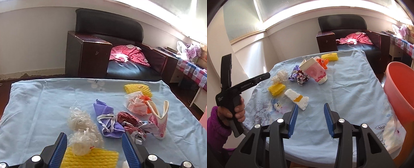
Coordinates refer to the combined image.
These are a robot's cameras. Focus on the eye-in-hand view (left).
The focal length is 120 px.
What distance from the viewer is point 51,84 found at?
0.314m

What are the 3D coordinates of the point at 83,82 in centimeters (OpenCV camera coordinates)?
(-5.5, -0.4, 34.3)

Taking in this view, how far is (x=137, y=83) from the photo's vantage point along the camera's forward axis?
0.408 meters

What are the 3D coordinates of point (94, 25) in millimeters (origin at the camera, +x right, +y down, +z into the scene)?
(-84, -588, 1132)

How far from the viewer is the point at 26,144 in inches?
6.11

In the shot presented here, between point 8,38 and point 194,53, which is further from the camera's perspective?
point 194,53

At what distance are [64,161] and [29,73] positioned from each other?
1415 millimetres

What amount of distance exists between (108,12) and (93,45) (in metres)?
0.823

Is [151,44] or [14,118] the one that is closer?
[14,118]

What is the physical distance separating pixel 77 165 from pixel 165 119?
0.160 meters

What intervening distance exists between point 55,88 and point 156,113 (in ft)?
0.819

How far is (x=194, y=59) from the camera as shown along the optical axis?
1472mm

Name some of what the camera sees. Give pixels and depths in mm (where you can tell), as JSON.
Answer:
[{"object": "orange-white wrapper", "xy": [137, 103], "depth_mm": 269}, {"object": "purple mask", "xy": [107, 120], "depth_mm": 221}, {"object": "pink paper carton", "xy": [158, 122], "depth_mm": 188}, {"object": "dark armchair", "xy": [108, 34], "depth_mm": 1219}, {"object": "cluttered side table", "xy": [202, 76]}, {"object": "light blue floral cloth", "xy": [32, 112], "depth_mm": 221}]

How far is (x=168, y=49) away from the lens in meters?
1.855

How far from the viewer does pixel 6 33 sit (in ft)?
3.011

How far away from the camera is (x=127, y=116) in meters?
0.232

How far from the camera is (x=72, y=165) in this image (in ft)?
0.439

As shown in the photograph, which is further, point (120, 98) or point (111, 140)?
point (120, 98)
